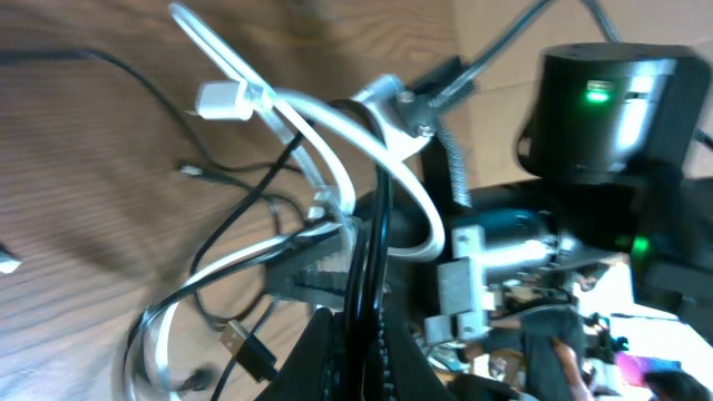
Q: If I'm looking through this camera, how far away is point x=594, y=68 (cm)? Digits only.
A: 15.7
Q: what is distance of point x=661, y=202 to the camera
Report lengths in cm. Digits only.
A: 17.5
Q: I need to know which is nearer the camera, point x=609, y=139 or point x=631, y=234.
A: point x=609, y=139
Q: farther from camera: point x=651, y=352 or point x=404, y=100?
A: point x=651, y=352
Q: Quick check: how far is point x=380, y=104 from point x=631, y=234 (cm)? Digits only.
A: 15.3
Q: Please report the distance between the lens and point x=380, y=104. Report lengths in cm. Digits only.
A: 17.1
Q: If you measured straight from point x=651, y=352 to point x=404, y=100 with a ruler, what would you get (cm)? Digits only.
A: 270.5
